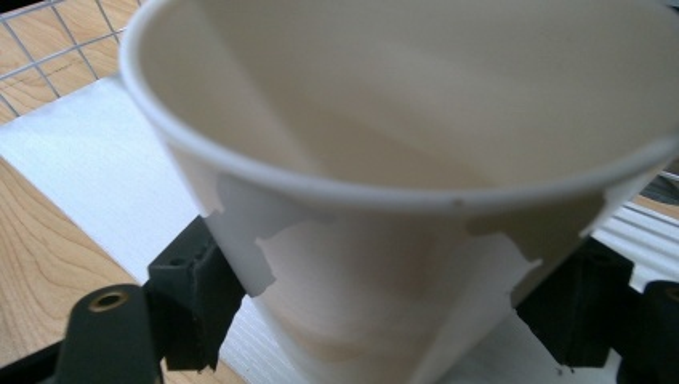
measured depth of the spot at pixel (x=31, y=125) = 0.203 m
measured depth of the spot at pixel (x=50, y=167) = 0.180 m
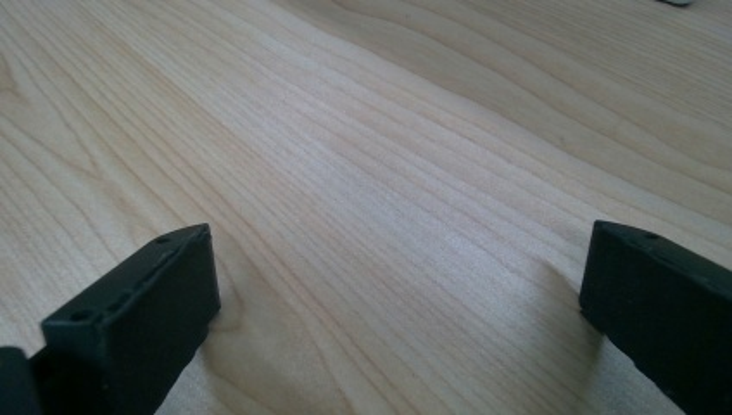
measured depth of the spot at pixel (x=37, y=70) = 0.134 m
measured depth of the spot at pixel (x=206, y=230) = 0.075 m
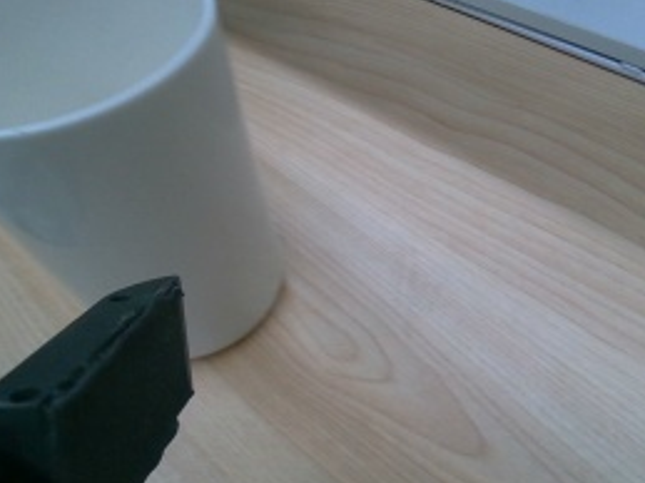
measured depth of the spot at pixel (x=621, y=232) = 0.197 m
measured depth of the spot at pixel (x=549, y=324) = 0.178 m
